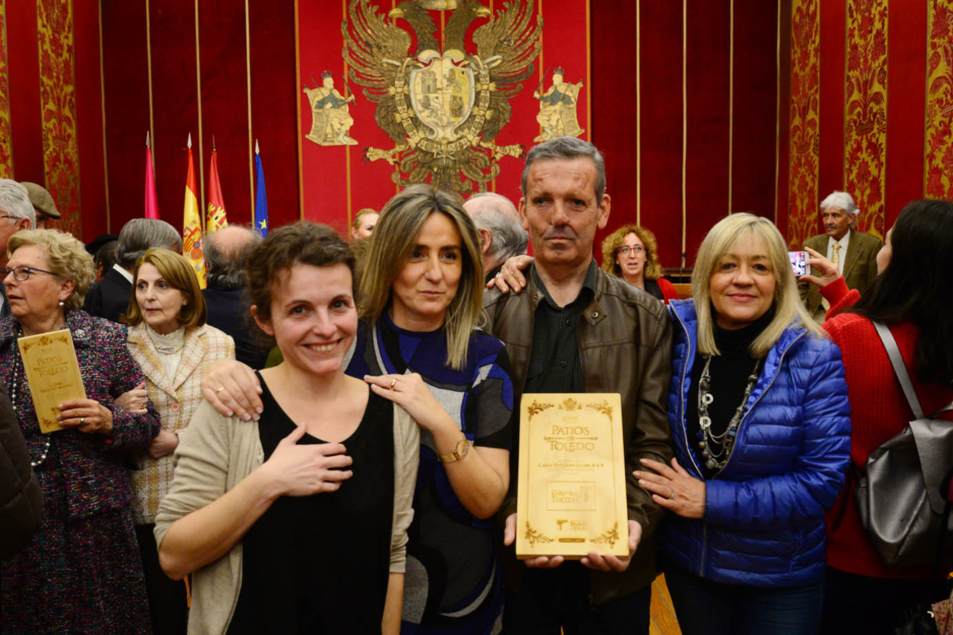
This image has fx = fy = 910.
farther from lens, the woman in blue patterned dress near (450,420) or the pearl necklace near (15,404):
The pearl necklace
